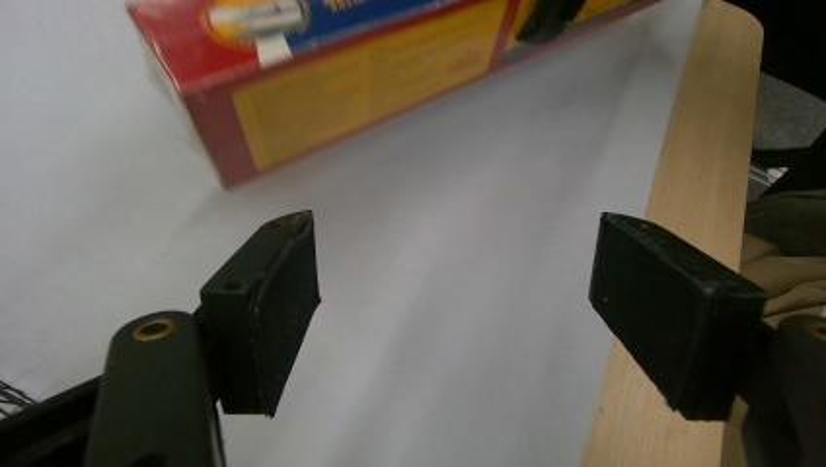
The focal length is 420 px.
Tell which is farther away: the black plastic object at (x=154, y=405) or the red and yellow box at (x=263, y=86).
the red and yellow box

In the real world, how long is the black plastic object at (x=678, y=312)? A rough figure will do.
around 5 centimeters

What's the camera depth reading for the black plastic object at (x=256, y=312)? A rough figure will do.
around 9 centimeters

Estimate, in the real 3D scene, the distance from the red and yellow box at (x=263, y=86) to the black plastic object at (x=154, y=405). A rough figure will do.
around 13 centimeters

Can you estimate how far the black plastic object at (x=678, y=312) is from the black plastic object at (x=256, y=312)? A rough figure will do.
around 9 centimeters

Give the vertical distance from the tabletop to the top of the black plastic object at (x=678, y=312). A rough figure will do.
around 13 centimeters

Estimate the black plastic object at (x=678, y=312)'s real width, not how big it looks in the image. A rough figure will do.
around 3 centimeters

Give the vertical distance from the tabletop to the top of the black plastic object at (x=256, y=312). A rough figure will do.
around 11 centimeters

